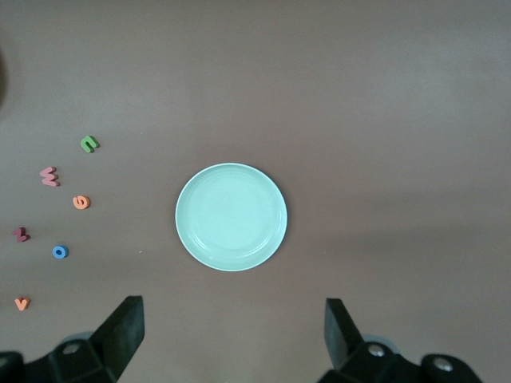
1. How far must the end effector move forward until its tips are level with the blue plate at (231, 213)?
about 402 mm
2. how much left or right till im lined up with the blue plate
32 mm to the left
